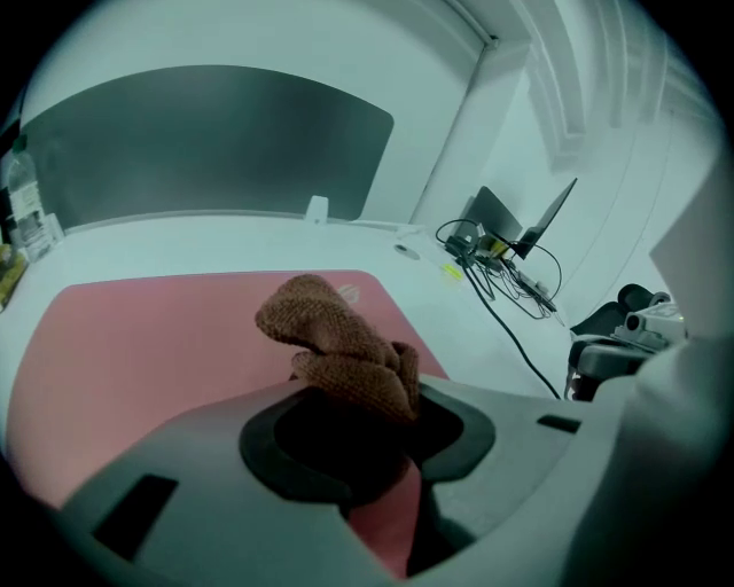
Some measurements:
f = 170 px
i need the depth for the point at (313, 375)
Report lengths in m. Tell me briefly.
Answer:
The z-distance from the camera to the point at (313, 375) is 0.068 m.
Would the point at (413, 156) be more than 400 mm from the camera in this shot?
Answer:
Yes
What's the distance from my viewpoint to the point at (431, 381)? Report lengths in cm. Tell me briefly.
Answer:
In this image, the depth of the point at (431, 381) is roughly 8.7 cm.
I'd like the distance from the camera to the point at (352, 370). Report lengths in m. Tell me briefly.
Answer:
The estimated depth of the point at (352, 370) from the camera is 0.067 m.
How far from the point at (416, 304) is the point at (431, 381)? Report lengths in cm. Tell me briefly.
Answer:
The straight-line distance between the point at (431, 381) and the point at (416, 304) is 15.8 cm.
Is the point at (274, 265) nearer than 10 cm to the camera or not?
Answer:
No
